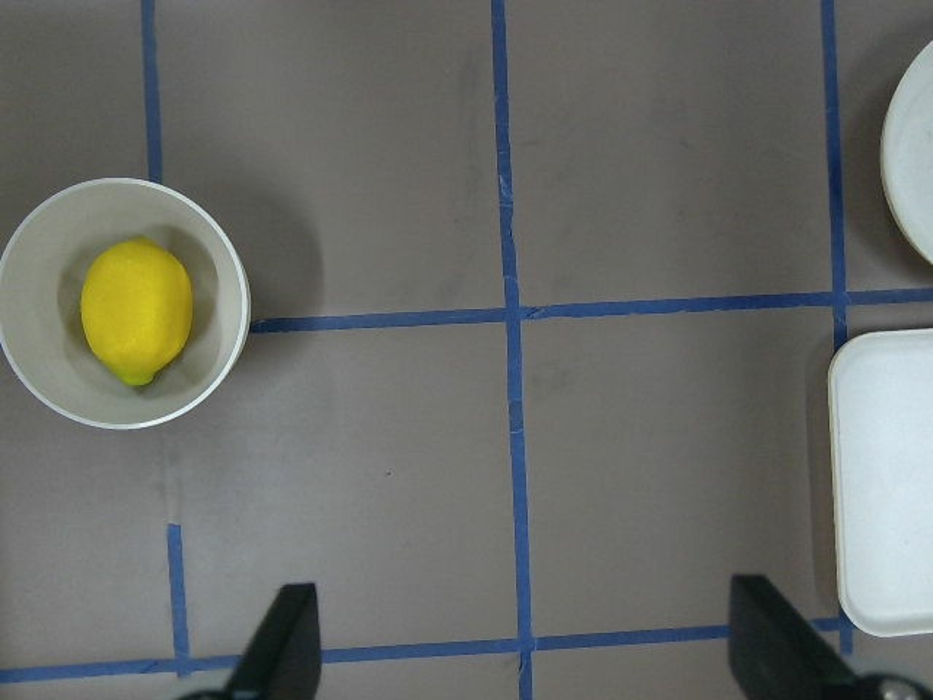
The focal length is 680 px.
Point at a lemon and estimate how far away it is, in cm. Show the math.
Location: (136, 309)
Endpoints: (92, 352), (181, 262)
Span in the image = sqrt((181 - 92)^2 + (352 - 262)^2) = 127 px
Actual span: about 7.8 cm
Distance from the camera = focal length * actual span / span in the image = 680 * 7.8 / 127 = 41.8 cm
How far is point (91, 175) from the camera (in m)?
0.472
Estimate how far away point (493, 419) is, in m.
0.485
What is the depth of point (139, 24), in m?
0.469
